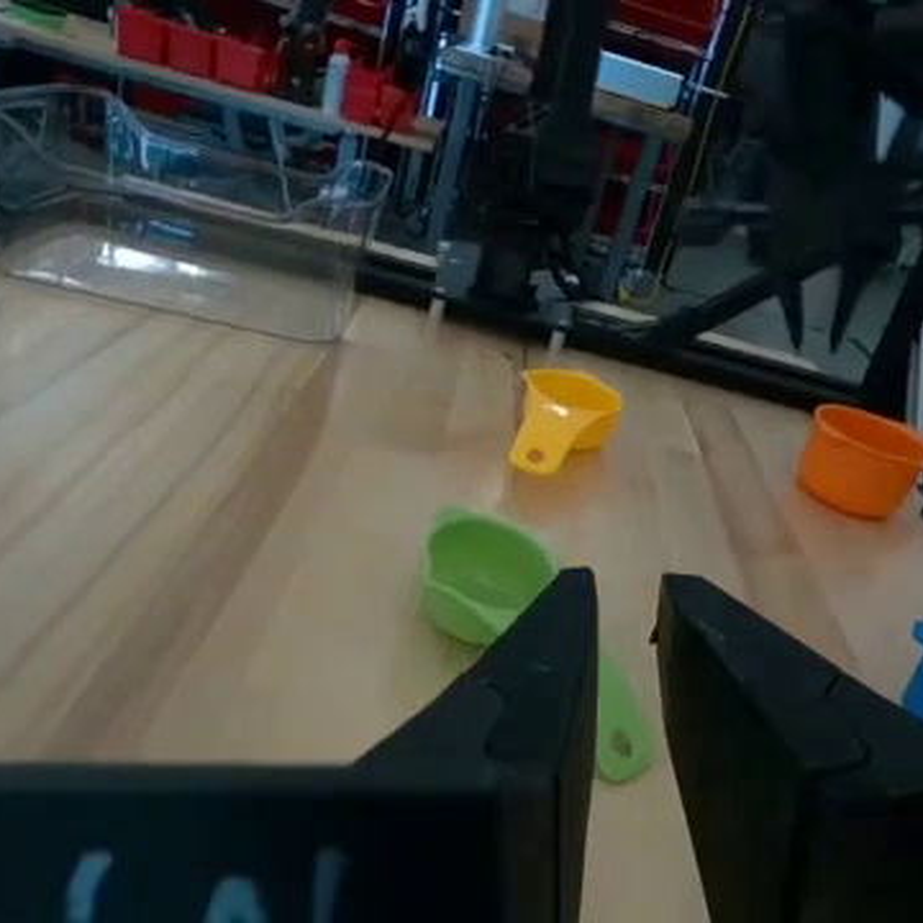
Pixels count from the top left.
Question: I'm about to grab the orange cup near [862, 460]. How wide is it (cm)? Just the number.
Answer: 8.0

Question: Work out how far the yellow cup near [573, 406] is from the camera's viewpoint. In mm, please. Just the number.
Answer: 524

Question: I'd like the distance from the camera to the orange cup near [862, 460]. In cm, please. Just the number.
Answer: 58.1

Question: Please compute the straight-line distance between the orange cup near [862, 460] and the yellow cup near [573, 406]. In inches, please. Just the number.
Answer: 8.4

